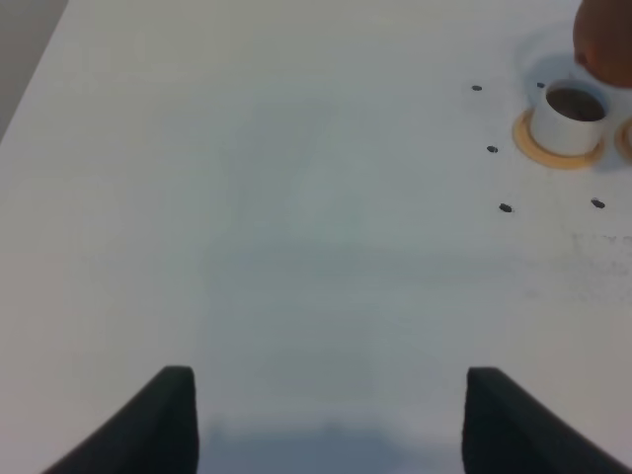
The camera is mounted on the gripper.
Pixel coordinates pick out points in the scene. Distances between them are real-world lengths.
A straight line from the spot at (496, 214) to the spot at (564, 258) would be 5.2 cm long.
The spot at (564, 258) sits 38.4 cm from the camera.
The z-distance from the camera to the spot at (496, 214) is 40.7 cm.
The spot at (212, 364) lies at a distance from the spot at (576, 423) of about 19.8 cm.
In this image, the depth of the spot at (576, 423) is roughly 31.8 cm.
Looking through the camera, the spot at (215, 154) is about 44.5 cm away.
The estimated depth of the spot at (424, 447) from the camera is 31.1 cm.
